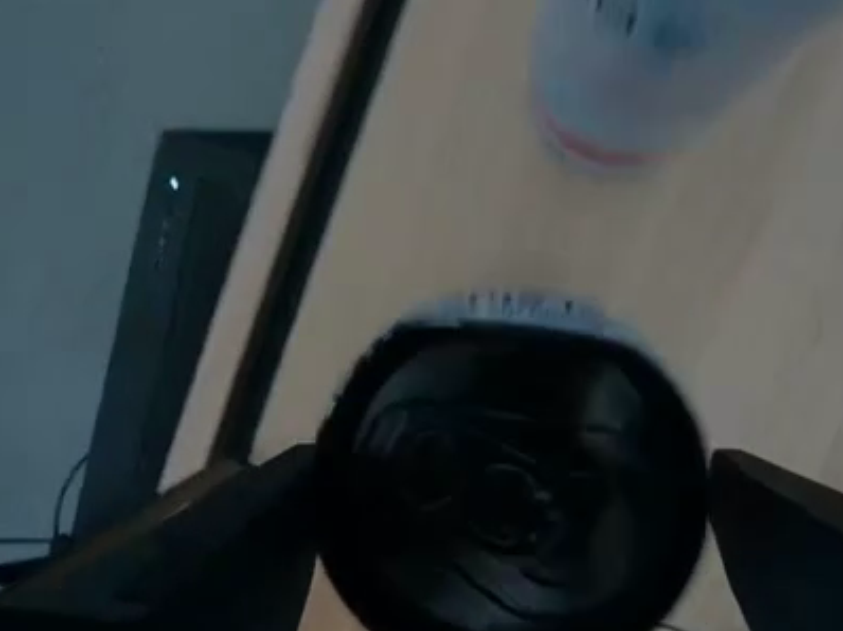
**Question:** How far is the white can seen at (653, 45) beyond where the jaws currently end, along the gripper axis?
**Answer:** 2.6 centimetres

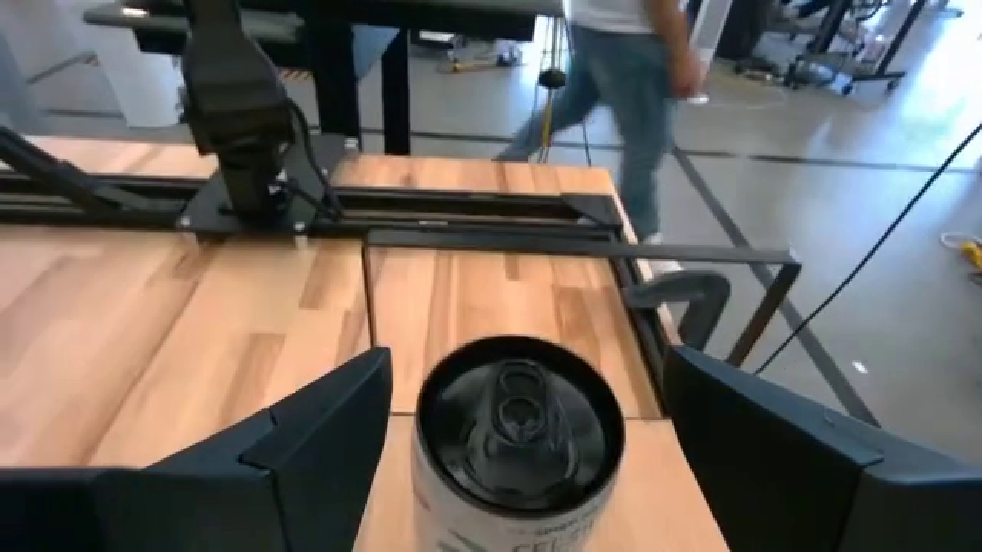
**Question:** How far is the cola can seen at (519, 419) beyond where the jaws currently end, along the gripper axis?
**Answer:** 1.3 centimetres

